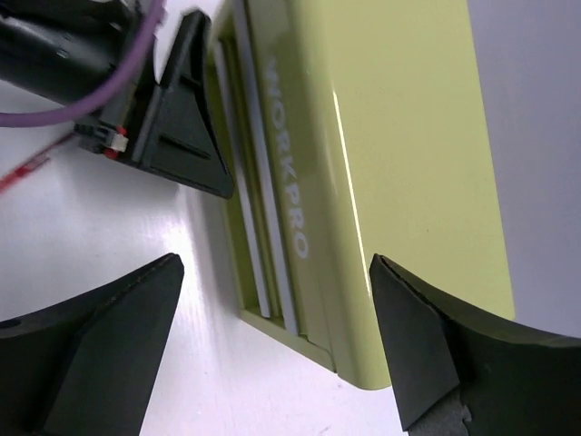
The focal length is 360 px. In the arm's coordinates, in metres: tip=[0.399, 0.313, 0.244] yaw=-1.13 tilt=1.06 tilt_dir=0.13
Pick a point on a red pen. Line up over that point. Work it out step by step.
Red pen: at (23, 173)
Where the gripper would land: (173, 258)
Error right in the image ~ -0.125 m
Error up in the image ~ 0.070 m
Image right, in the arm's axes = (cos(yaw), sin(yaw)) = (cos(-1.13), sin(-1.13)) = (0.427, -0.904)
Image up, in the arm's axes = (-sin(yaw), cos(yaw)) = (0.904, 0.427)
Move = error right * image right + error up * image up = -0.125 * (0.427, -0.904) + 0.070 * (0.904, 0.427) = (0.010, 0.143) m
Goal = tip + move = (0.399, 0.313) + (0.010, 0.143) = (0.409, 0.456) m
Length of the move = sqrt(0.010**2 + 0.143**2) = 0.143 m
Lined up to begin with (within 0.02 m)? 0.143 >= 0.02, so no
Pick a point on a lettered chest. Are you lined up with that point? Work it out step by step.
Lettered chest: at (408, 136)
Where the gripper would land: (173, 258)
Error right in the image ~ 0.095 m
Error up in the image ~ 0.076 m
Image right, in the arm's axes = (cos(yaw), sin(yaw)) = (cos(-1.13), sin(-1.13)) = (0.427, -0.904)
Image up, in the arm's axes = (-sin(yaw), cos(yaw)) = (0.904, 0.427)
Move = error right * image right + error up * image up = 0.095 * (0.427, -0.904) + 0.076 * (0.904, 0.427) = (0.109, -0.053) m
Goal = tip + move = (0.399, 0.313) + (0.109, -0.053) = (0.508, 0.260) m
Length of the move = sqrt(0.109**2 + (-0.053)**2) = 0.121 m
Lined up (within 0.02 m)? 0.121 >= 0.02, so no
